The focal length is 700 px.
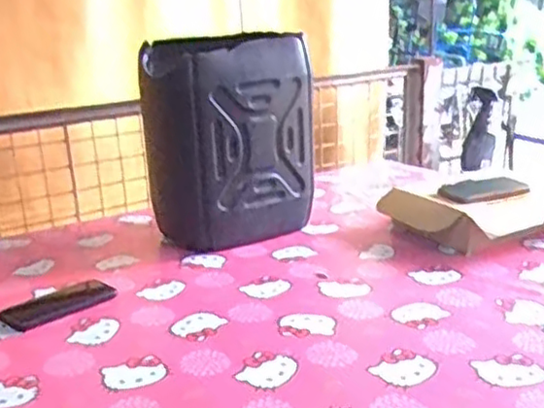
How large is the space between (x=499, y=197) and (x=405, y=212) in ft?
0.618

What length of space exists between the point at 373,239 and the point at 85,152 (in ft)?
2.146

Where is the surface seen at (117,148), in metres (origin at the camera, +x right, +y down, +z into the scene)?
(-0.348, -0.125, 1.582)

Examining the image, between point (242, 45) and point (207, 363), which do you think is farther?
point (242, 45)

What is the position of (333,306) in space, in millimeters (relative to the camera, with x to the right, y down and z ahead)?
(92, 153, 1042)

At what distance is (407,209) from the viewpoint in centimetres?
124.9

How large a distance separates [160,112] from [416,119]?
1.013m

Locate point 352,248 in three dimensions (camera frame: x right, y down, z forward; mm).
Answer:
(147, 81, 1283)

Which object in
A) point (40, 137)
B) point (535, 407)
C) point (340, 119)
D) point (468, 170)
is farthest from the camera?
point (468, 170)

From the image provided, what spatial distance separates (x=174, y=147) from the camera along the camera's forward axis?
1.241 m

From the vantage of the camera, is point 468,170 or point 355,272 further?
point 468,170

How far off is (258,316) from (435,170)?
1248mm

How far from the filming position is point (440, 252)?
1.233 m

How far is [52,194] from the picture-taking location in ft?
4.906

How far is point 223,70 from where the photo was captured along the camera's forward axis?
121.0 cm

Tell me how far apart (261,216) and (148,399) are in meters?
0.535

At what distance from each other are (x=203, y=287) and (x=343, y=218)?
17.60 inches

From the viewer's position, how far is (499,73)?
230.9cm

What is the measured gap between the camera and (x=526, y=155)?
2371 mm

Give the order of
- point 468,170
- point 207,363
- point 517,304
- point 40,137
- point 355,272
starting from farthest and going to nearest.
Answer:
point 468,170 > point 40,137 > point 355,272 > point 517,304 > point 207,363

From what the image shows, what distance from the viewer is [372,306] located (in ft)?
3.417

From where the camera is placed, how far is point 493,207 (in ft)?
4.092
